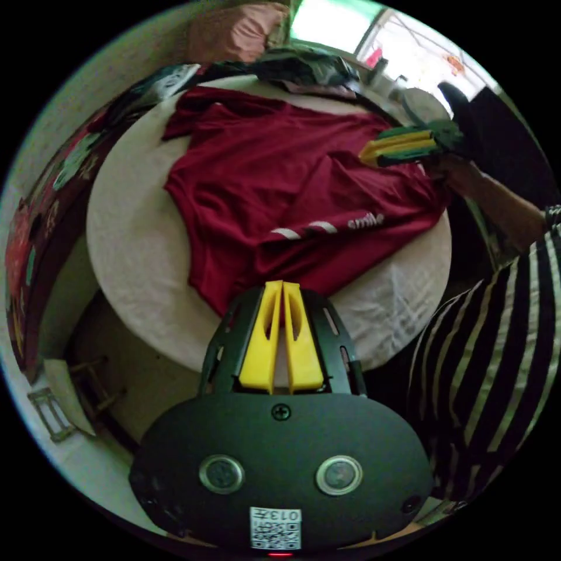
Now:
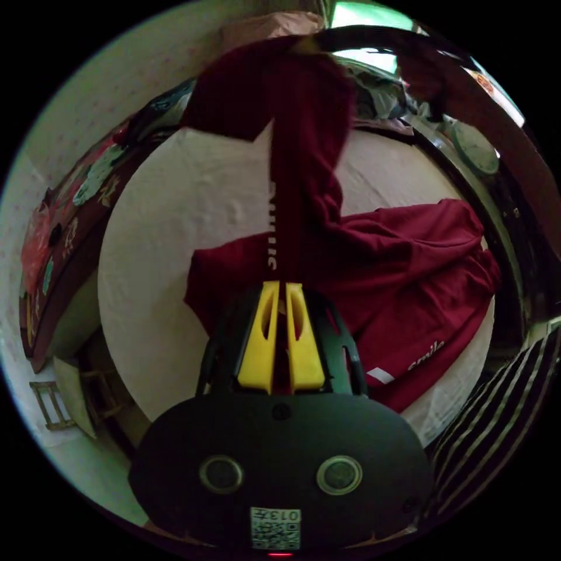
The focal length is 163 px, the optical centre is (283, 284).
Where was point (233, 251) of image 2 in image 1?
[198, 159]
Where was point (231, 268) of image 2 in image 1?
[196, 167]
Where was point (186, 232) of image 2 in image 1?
[163, 161]
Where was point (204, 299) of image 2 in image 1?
[175, 186]
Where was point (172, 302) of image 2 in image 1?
[150, 202]
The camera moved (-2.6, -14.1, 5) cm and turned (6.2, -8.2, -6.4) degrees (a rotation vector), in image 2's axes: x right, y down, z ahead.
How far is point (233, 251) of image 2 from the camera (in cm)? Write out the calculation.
In image 1: (198, 159)
Lens distortion: too large to triangulate
Depth by eye: about 16.6 cm
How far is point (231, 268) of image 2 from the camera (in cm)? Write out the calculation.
In image 1: (196, 167)
Lens distortion: too large to triangulate
Depth by eye: about 16.1 cm
